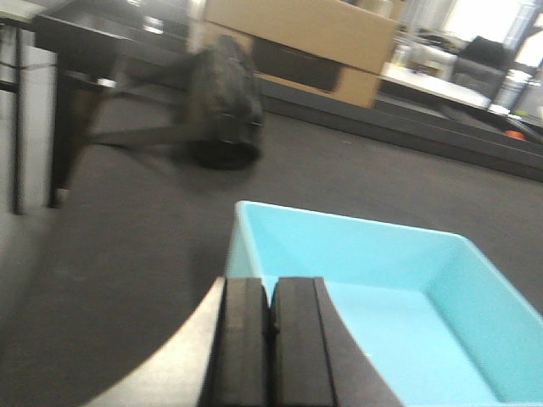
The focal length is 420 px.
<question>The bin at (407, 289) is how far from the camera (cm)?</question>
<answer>approx. 54.9 centimeters</answer>
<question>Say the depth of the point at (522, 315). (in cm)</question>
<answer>approx. 44.0 centimeters</answer>
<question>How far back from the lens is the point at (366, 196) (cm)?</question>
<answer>approx. 76.7 centimeters</answer>
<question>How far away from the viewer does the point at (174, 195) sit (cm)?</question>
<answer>approx. 60.9 centimeters</answer>
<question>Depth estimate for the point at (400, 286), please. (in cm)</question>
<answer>approx. 54.5 centimeters</answer>
